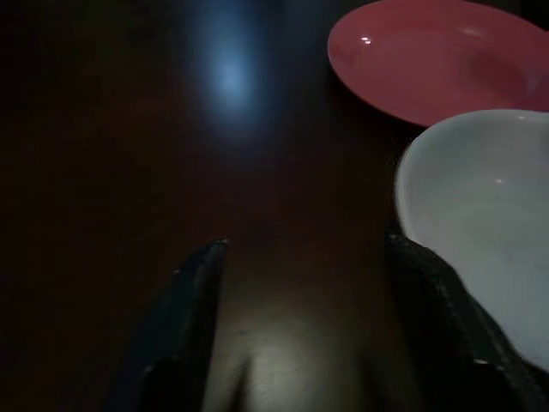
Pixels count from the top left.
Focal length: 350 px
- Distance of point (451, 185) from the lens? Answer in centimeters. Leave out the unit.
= 21
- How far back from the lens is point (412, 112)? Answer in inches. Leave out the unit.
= 10
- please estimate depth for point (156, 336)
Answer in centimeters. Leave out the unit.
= 7
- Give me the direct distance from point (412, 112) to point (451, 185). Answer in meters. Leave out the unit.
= 0.08
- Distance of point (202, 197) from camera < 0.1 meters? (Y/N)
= N
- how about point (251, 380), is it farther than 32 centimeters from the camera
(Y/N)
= N
